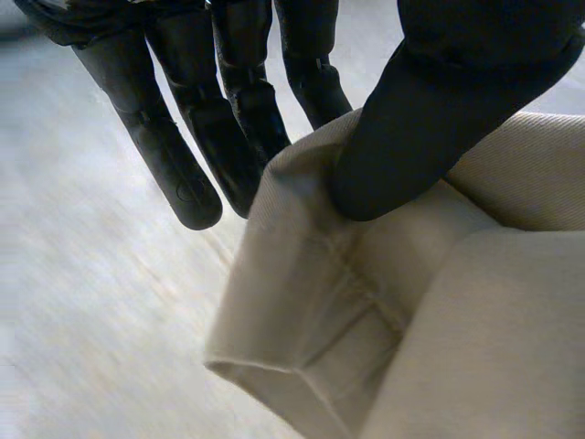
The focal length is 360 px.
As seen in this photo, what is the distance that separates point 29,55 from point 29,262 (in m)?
0.609

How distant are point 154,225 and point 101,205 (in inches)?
4.91

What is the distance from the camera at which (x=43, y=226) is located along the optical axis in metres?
0.726

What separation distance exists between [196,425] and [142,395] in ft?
0.343

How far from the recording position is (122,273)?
0.691m

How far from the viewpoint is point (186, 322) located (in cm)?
65.9

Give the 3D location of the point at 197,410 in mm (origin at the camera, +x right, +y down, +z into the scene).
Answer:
(-159, 313, 593)

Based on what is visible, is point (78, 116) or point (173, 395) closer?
point (173, 395)

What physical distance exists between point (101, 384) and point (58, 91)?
28.44 inches

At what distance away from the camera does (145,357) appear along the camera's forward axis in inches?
24.61

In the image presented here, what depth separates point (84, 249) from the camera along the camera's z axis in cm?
70.9

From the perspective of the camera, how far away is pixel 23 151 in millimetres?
805

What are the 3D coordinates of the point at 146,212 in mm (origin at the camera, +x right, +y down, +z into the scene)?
(-310, -21, 756)

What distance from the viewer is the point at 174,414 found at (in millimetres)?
588

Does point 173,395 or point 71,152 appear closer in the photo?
point 173,395

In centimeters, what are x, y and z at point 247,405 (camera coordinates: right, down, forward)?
(-7.8, 30.9, 60.2)

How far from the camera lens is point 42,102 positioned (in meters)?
0.872

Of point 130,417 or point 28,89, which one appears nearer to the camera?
point 130,417

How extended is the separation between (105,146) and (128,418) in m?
0.578

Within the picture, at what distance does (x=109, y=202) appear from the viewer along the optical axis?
0.761 meters

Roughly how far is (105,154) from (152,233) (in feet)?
0.796
